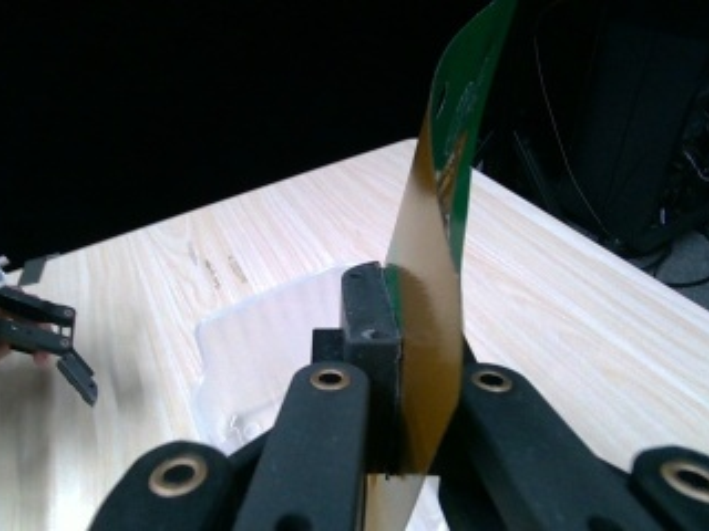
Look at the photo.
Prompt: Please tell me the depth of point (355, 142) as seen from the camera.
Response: approx. 1.108 m

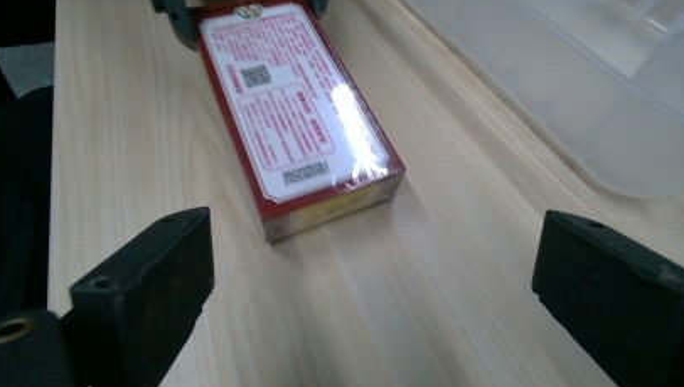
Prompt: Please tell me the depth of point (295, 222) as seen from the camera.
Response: approx. 0.143 m

